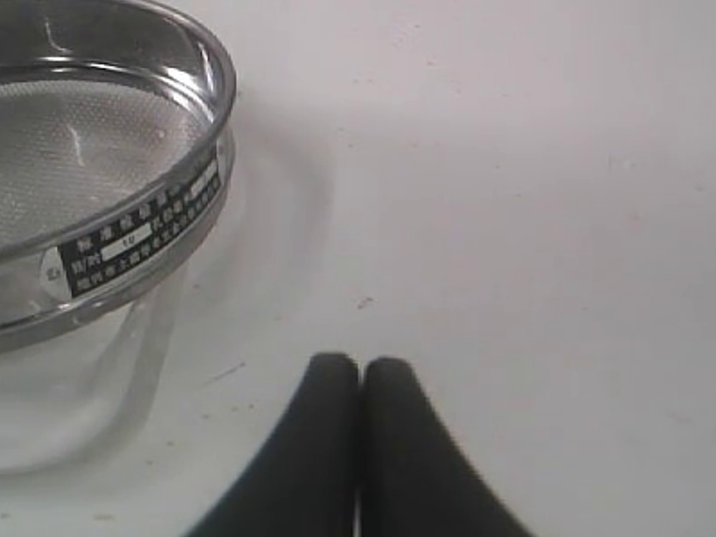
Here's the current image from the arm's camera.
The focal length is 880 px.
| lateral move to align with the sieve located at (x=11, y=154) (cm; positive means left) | 16 |
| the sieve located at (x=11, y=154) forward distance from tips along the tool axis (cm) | 29 |
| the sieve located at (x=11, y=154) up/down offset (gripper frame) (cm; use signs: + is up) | -6 |
